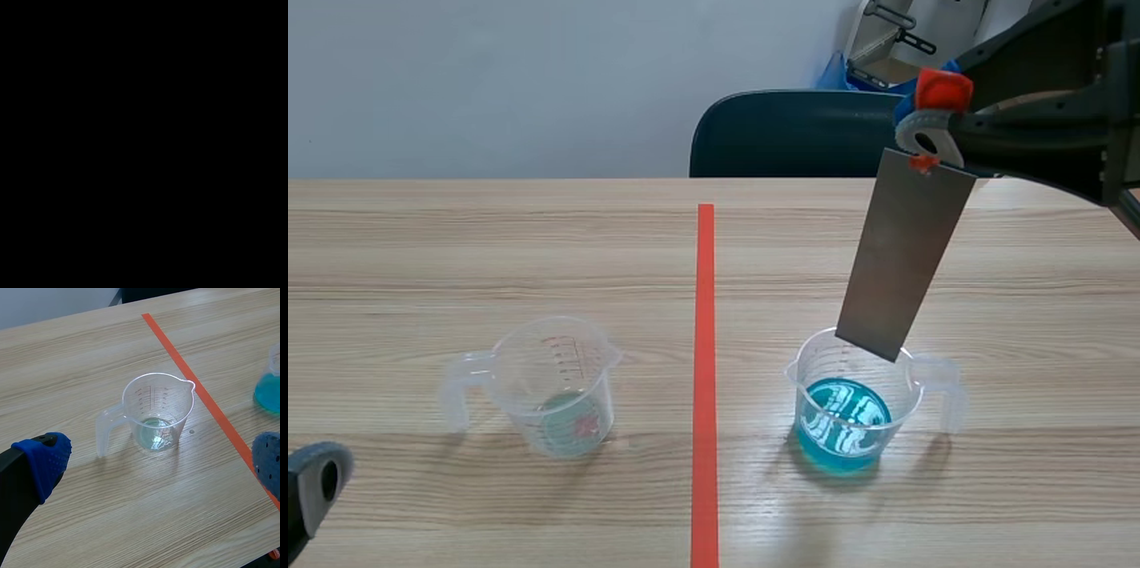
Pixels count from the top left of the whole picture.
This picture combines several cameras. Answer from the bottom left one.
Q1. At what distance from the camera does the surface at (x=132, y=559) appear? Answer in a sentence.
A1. From the lens, the surface at (x=132, y=559) is about 27.1 centimetres away.

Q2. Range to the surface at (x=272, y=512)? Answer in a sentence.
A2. The surface at (x=272, y=512) sits 29.9 centimetres from the camera.

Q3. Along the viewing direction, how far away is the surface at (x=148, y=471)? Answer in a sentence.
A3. Along the camera's viewing axis, the surface at (x=148, y=471) is 33.4 centimetres out.

